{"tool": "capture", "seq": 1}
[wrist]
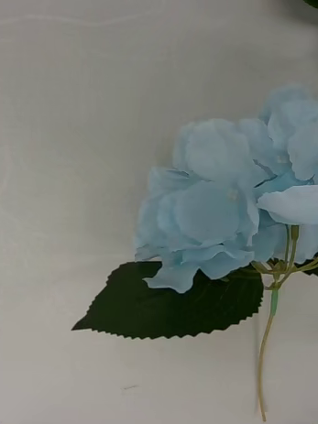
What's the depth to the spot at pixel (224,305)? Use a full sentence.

The image puts the spot at pixel (224,305) at a depth of 18 centimetres.

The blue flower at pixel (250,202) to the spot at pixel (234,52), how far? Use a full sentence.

From the blue flower at pixel (250,202) to the spot at pixel (234,52) it is 9 centimetres.

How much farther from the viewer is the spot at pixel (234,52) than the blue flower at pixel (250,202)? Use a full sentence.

Relative to the camera, the spot at pixel (234,52) is deeper than the blue flower at pixel (250,202) by 3 centimetres.

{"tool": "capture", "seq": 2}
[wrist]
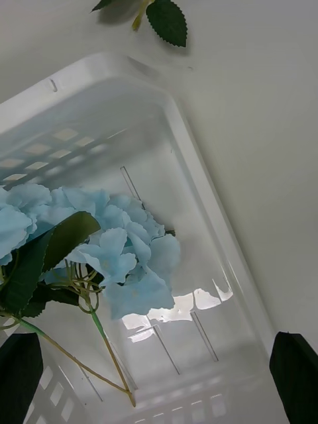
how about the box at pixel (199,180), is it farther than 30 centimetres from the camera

nope

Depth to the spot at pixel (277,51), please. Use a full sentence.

The distance from the camera to the spot at pixel (277,51) is 24 centimetres.

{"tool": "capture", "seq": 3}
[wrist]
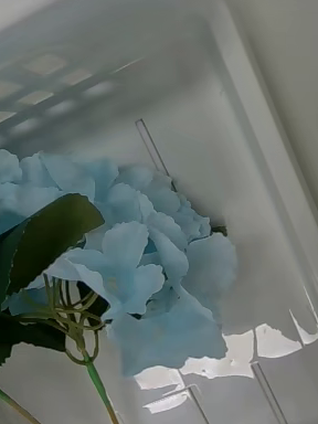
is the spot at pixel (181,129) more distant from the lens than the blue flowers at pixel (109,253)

yep

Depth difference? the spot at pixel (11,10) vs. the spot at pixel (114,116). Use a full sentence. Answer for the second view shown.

The depth offset of the spot at pixel (11,10) relative to the spot at pixel (114,116) is 4 centimetres.

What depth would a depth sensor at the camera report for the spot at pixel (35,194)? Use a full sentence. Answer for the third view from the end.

The spot at pixel (35,194) lies at roughly 23 centimetres from the camera.

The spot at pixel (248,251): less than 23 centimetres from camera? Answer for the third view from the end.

yep

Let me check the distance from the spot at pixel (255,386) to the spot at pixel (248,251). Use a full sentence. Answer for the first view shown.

The segment joining the spot at pixel (255,386) and the spot at pixel (248,251) has a length of 20 centimetres.

